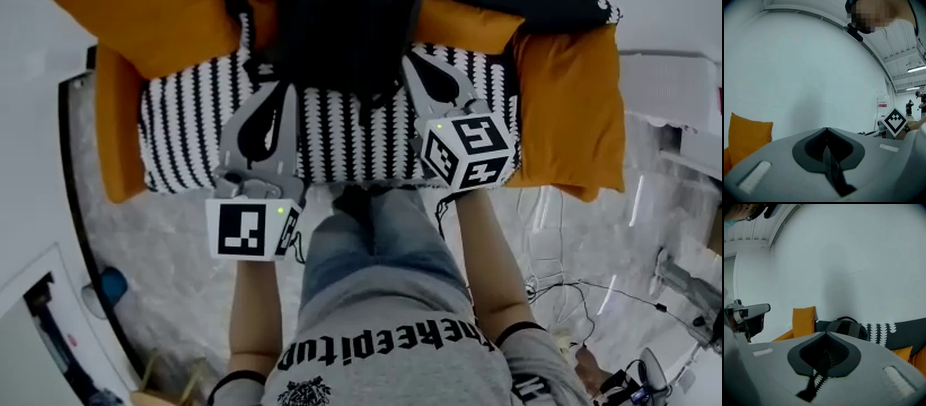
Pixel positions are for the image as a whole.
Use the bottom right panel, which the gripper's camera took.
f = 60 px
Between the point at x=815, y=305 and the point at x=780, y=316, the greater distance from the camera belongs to the point at x=780, y=316.
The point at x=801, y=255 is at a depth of 51.7 cm.
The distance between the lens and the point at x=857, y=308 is 38.8 cm.
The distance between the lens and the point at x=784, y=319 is 135.8 cm.
